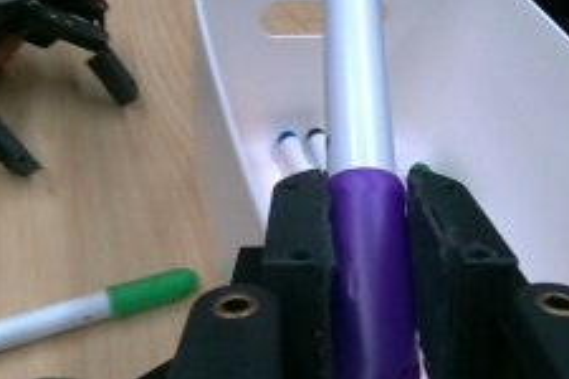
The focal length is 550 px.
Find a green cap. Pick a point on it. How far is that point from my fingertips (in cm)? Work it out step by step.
Where the fingertips would meet: pixel (363, 209), depth ~ 11.2 cm
Green cap: pixel (152, 291), depth ~ 28.9 cm
Forward = object depth - fingertip depth = 28.9 - 11.2 = 17.7 cm
Right of the fingertips ~ -9.7 cm
Down from the fingertips ~ 5.4 cm
Straight-line distance = sqrt(forward**2 + right**2 + down**2) = sqrt(17.7**2 + (-9.7)**2 + 5.4**2) = 20.9 cm
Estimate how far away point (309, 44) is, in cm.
34.6
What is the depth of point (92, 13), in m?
0.373
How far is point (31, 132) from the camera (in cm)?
36.5
